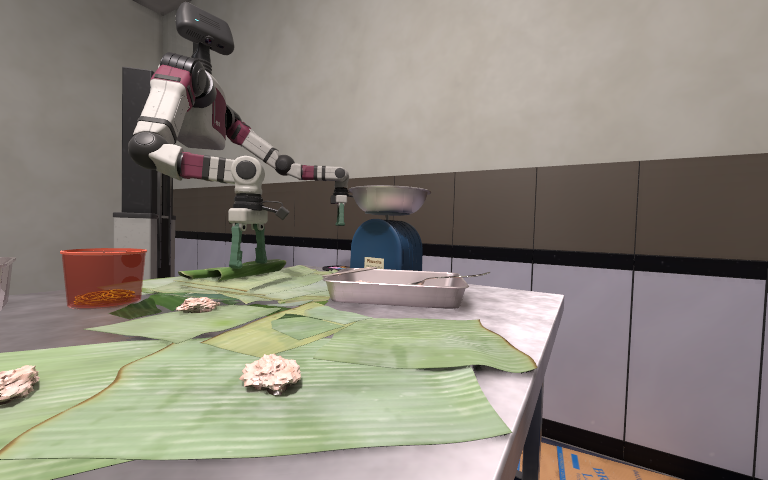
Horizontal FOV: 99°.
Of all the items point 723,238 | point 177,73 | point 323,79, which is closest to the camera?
point 177,73

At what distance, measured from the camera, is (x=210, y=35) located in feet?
3.53

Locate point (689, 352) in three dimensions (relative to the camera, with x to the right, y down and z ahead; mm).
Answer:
(1064, 392, 1141)

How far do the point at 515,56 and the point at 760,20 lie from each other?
74.0 cm

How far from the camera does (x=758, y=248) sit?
3.462ft

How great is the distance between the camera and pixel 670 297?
45.84 inches

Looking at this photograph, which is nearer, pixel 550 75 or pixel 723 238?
pixel 723 238

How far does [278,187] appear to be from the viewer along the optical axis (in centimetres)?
212.4

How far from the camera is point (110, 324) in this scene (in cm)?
40.8

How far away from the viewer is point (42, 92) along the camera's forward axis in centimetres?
219.3

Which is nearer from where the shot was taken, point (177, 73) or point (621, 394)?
point (177, 73)

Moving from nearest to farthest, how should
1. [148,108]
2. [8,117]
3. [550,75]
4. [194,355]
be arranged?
[194,355] → [148,108] → [550,75] → [8,117]

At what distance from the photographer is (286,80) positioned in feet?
6.83

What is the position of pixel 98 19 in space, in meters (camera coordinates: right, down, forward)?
(-2.112, -1.631, 2.424)

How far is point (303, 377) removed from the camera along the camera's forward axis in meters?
0.28

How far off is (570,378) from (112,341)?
149.4 centimetres

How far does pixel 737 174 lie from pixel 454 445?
1.46 metres

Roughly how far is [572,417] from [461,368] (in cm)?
137.0

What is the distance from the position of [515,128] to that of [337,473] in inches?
59.16

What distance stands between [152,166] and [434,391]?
32.93 inches

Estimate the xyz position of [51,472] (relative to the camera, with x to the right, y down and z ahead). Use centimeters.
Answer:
(-16.8, 11.8, 16.6)

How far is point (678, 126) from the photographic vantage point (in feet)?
3.77
